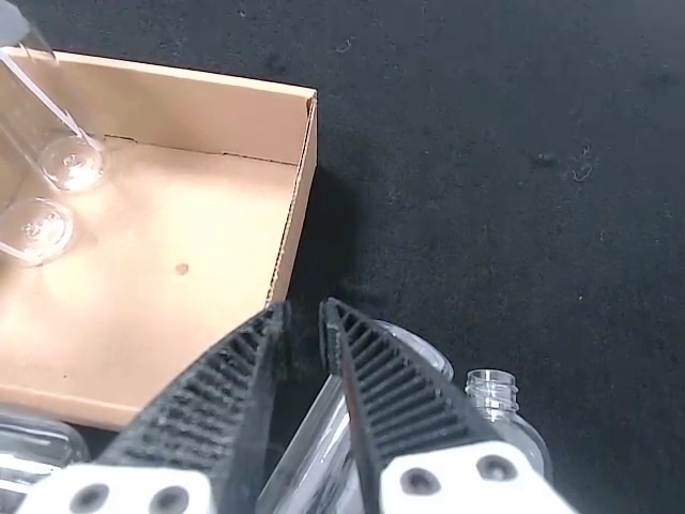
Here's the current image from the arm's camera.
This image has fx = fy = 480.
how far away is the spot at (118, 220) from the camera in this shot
It's 23.9cm away.
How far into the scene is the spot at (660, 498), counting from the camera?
Somewhere near 19.0cm.
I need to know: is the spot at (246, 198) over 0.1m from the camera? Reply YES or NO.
YES
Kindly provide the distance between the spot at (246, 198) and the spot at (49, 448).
That's roughly 13.3cm.
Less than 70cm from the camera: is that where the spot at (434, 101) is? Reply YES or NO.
YES
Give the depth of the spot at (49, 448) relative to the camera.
Roughly 17.0cm.
